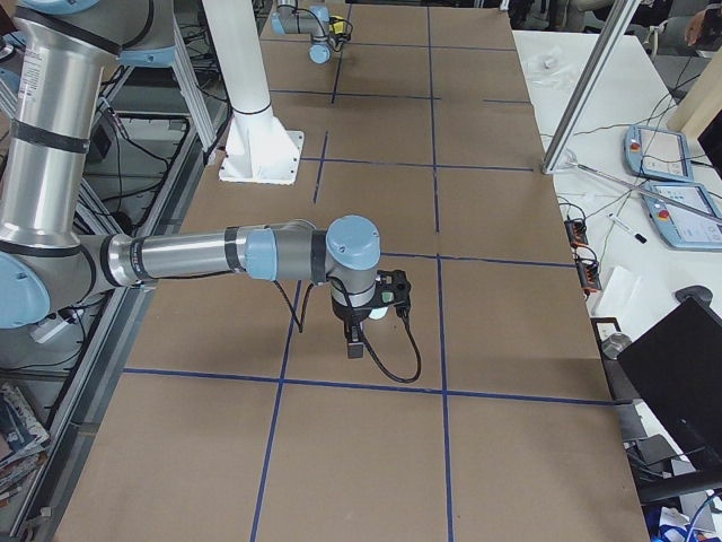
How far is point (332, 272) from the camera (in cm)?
59.6
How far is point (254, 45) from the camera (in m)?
1.130
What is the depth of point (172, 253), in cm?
71.3
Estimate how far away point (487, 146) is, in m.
1.531
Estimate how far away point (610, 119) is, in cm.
179.5
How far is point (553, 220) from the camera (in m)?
1.323
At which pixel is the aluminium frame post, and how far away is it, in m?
(619, 19), 1.015 m
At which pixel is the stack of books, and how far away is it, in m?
(23, 437), 1.525 m
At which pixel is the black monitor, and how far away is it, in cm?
(678, 365), 82.2 cm
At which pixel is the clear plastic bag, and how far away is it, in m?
(547, 69), 1.962 m
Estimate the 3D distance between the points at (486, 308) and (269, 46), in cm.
156.0
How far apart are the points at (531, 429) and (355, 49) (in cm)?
173.5
